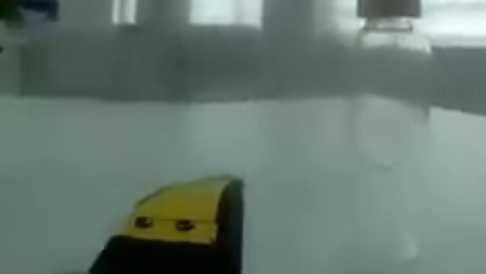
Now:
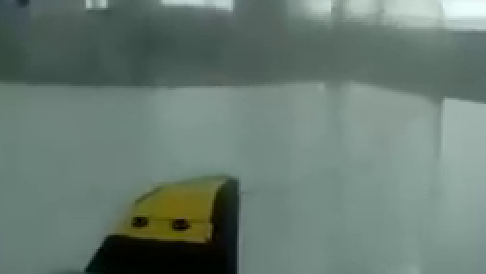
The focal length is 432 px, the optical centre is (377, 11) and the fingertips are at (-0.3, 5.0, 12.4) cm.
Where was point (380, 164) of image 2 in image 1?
[392, 169]
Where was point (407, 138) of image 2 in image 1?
[414, 147]
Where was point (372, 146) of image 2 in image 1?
[386, 154]
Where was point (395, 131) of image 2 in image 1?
[407, 141]
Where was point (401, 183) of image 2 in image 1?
[405, 190]
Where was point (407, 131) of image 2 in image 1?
[407, 140]
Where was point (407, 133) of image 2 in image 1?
[414, 143]
